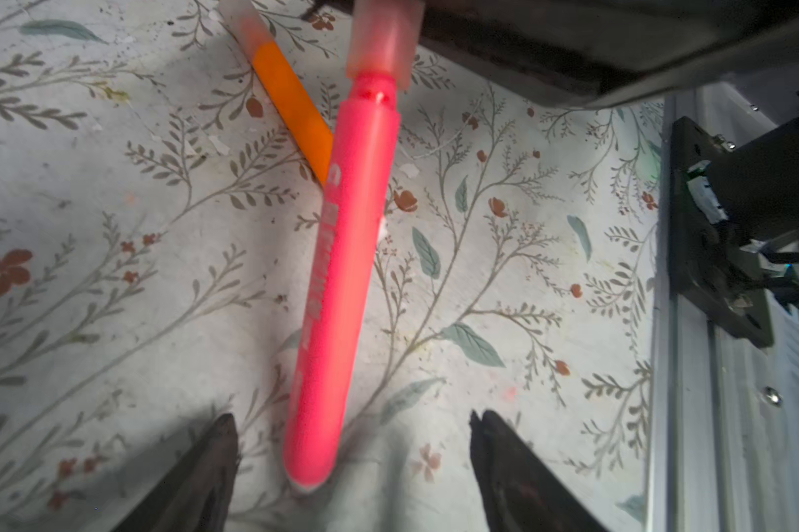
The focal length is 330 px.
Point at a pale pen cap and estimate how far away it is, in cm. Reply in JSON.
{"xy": [387, 30], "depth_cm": 6.9}
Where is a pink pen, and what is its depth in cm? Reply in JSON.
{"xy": [344, 262], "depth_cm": 7.7}
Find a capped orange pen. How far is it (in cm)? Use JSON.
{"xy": [287, 97], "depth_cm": 14.6}
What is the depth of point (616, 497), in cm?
13.5
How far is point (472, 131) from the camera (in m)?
0.200
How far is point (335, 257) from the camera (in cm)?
7.7
